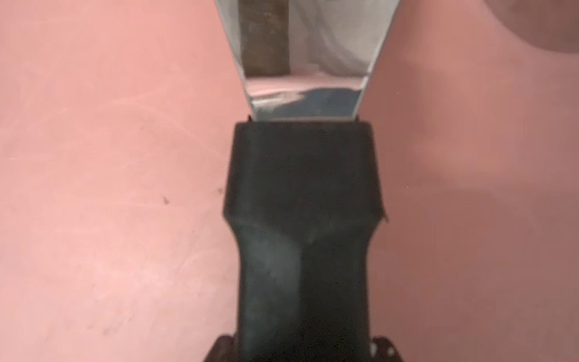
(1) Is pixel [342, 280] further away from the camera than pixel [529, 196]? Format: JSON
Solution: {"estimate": false}
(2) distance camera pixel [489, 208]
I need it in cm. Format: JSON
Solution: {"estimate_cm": 10.8}
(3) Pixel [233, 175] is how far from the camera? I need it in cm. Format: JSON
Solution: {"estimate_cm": 7.8}
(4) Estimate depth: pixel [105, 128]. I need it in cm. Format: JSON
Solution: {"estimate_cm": 12.0}
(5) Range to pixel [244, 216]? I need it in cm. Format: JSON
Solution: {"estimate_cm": 7.5}
